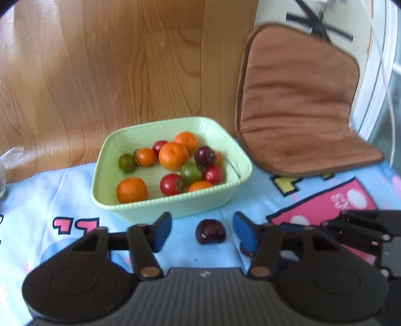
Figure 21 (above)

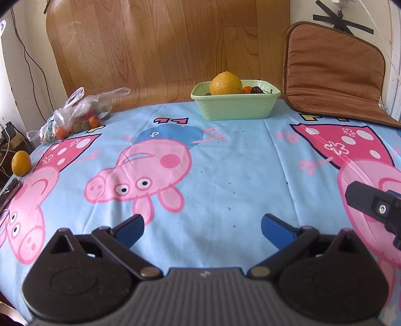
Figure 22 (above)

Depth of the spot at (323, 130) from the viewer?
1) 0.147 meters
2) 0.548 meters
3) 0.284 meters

3)

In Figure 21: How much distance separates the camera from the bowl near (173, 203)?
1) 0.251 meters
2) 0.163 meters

2)

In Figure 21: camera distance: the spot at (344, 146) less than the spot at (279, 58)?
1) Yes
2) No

2)

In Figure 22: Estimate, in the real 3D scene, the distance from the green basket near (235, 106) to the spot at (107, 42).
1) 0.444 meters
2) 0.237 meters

1)

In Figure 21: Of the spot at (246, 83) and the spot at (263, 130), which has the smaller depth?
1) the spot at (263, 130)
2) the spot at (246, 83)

2)

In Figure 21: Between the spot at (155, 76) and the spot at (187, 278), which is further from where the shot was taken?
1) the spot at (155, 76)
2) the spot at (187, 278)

1)

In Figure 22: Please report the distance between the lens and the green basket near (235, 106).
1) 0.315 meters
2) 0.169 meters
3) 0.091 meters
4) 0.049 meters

1)

